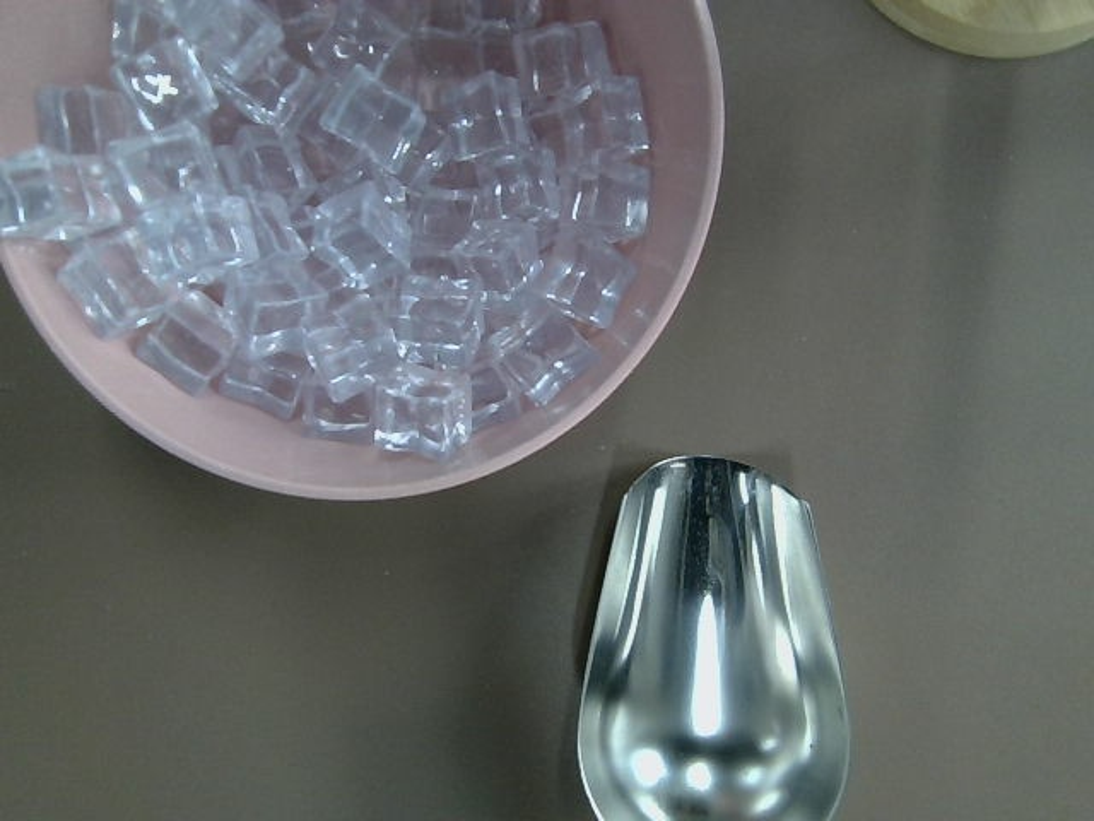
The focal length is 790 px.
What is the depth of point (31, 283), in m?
0.214
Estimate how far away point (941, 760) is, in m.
0.325
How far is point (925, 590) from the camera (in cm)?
31.9
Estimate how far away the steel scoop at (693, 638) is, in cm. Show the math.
Physical size ≈ 9.2 cm
Opposite edges: (590, 638), (835, 638)
Size in the image = 835 - 590 = 245 px
Depth = focal length · physical size / size in the image = 790 · 9.2 / 245 = 29.7 cm
